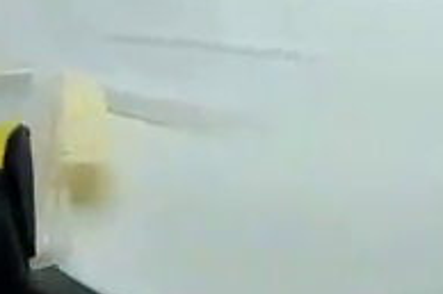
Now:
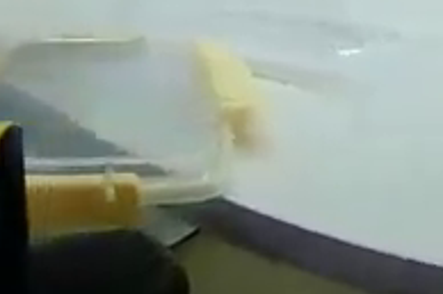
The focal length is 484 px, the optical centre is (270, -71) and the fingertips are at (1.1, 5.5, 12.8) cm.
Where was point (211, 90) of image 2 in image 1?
[54, 139]
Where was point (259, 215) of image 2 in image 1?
[88, 290]
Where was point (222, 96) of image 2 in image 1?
[63, 148]
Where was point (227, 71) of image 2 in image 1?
[77, 116]
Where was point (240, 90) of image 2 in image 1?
[88, 138]
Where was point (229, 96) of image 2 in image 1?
[69, 149]
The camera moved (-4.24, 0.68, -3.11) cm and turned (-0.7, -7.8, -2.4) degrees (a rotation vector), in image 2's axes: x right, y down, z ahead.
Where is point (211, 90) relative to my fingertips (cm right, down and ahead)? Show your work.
Same point in image 1: (54, 139)
Lens distortion: too large to triangulate
Depth by eye ≈ 23.6 cm
Right of the camera ≈ -3.0 cm
Down from the camera ≈ 8.2 cm
Offset = (right, down, depth) − fingertips = (-3.0, 8.2, 23.6) − (1.1, 5.5, 12.8) = (-4.1, 2.7, 10.8) cm
Is that point where the fingertips would close? no
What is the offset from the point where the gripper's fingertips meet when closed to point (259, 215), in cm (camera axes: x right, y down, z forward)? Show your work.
Same point in image 1: (88, 290)
Lens distortion: too large to triangulate
Depth by eye ≈ 14.8 cm
Right of the camera ≈ -0.4 cm
Down from the camera ≈ 10.0 cm
Offset = (right, down, depth) − fingertips = (-0.4, 10.0, 14.8) − (1.1, 5.5, 12.8) = (-1.5, 4.5, 2.0) cm
Is that point where the fingertips would close? no
